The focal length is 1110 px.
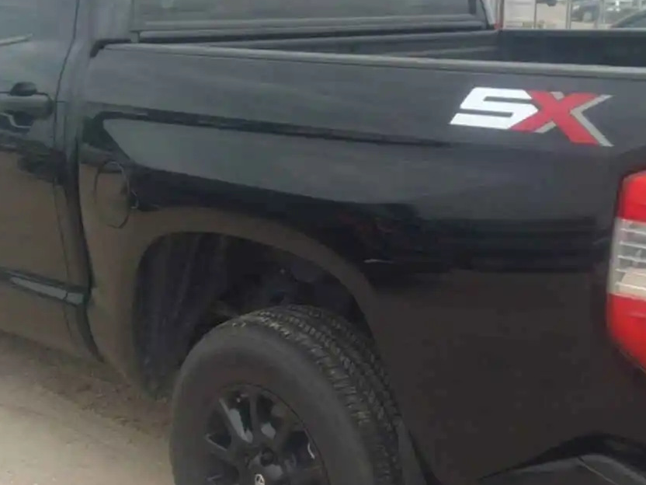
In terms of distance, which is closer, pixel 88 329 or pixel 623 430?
pixel 623 430

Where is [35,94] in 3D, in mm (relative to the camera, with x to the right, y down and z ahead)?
(-867, -446, 3388)

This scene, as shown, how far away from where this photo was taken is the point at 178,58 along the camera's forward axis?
297cm

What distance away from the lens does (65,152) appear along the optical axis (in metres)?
3.30

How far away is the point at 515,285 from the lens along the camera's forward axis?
2.21 meters

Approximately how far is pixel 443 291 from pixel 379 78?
19.5 inches

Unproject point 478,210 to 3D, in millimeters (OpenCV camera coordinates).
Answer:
(316, -65, 2249)

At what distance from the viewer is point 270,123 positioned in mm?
2683

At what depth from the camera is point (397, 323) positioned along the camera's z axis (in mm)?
2455

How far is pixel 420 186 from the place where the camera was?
92.7 inches

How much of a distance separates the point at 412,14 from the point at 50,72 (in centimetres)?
144

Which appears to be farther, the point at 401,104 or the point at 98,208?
the point at 98,208

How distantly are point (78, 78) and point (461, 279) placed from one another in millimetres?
1492

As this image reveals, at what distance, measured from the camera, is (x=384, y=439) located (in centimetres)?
260

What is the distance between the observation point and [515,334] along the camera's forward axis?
2.24 m

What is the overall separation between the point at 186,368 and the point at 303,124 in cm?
83

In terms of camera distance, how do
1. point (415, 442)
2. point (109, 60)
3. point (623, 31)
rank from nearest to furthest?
1. point (415, 442)
2. point (109, 60)
3. point (623, 31)

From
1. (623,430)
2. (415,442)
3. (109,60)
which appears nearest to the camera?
(623,430)

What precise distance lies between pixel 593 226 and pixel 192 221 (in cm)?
121

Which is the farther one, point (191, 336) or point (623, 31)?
point (623, 31)

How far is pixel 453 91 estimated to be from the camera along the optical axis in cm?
231

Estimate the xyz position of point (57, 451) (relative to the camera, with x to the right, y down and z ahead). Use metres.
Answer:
(-0.98, 0.78, 4.15)

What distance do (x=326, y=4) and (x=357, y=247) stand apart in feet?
5.13
